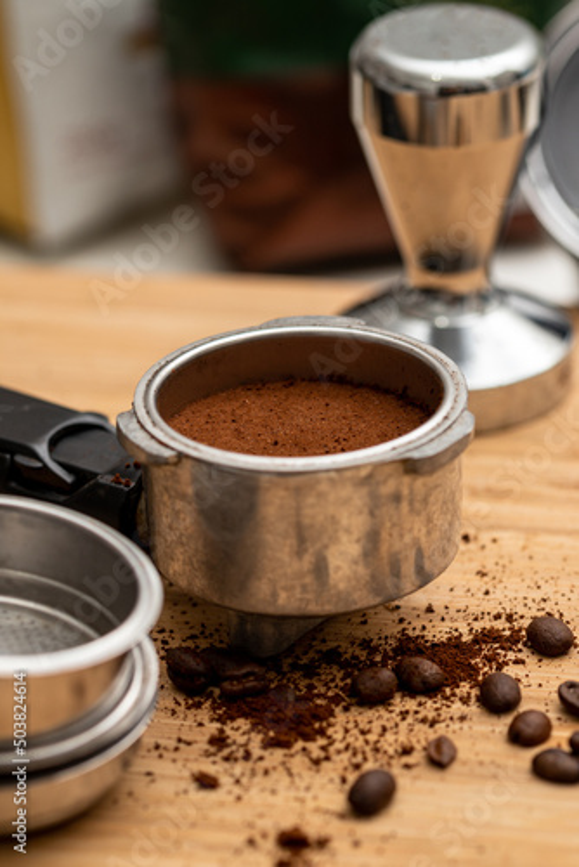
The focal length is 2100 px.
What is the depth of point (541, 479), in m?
0.482
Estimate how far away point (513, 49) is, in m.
0.493
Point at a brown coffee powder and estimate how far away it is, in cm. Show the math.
Pixel: (299, 418)
Edges: (170, 422), (427, 415)
Apparent size = sqrt((427 - 170)**2 + (422 - 415)**2) = 257 px
Actual size ~ 5.1 cm
Depth = focal length * actual size / apparent size = 2100 * 5.1 / 257 = 41.7 cm
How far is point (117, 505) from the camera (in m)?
0.414
